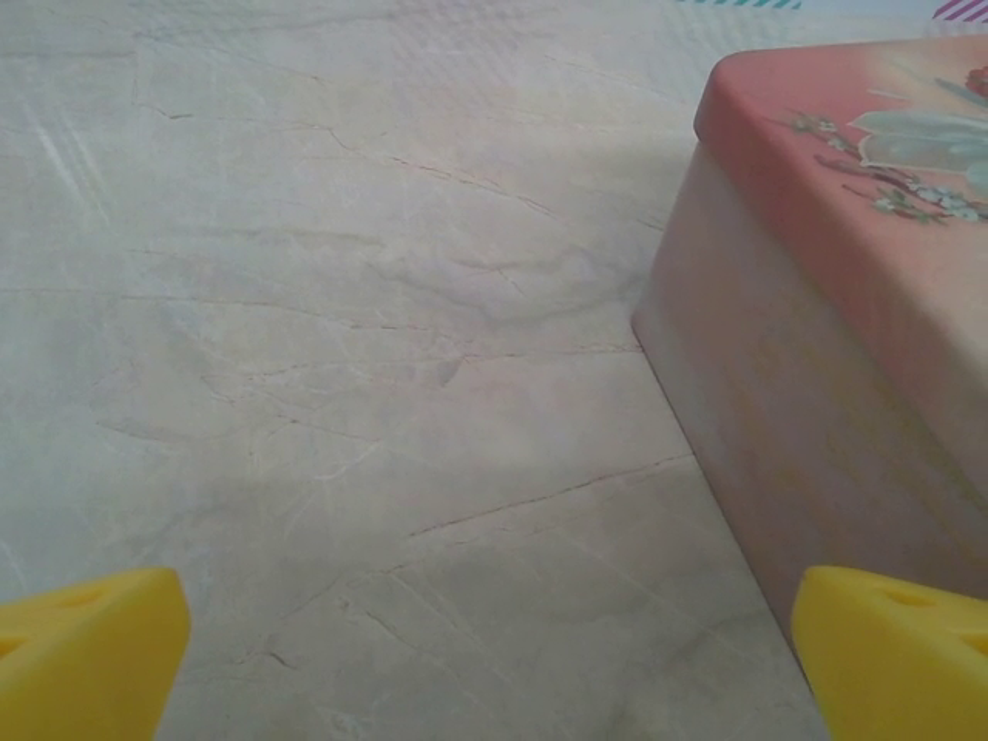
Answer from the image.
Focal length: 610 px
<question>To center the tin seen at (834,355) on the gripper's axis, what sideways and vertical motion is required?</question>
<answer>right 6.1 cm, up 2.9 cm</answer>
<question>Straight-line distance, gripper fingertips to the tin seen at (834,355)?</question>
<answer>7.3 cm</answer>
